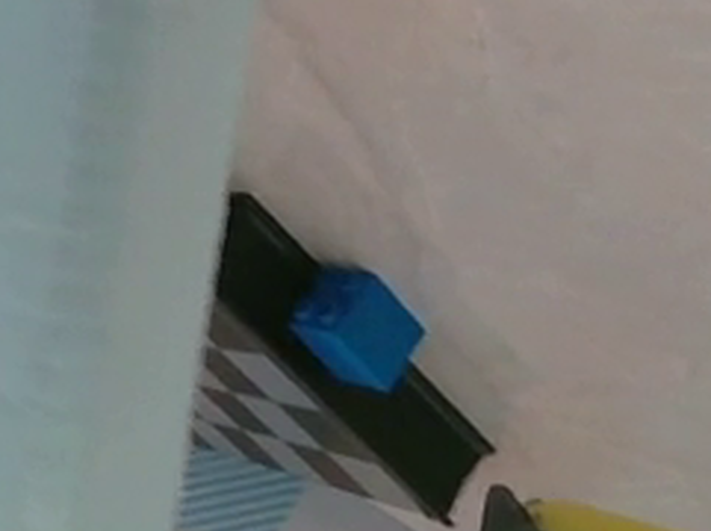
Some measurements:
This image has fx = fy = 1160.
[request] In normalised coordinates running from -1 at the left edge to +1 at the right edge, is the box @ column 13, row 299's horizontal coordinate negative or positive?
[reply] Negative
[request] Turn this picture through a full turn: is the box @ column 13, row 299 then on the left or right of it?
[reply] Left
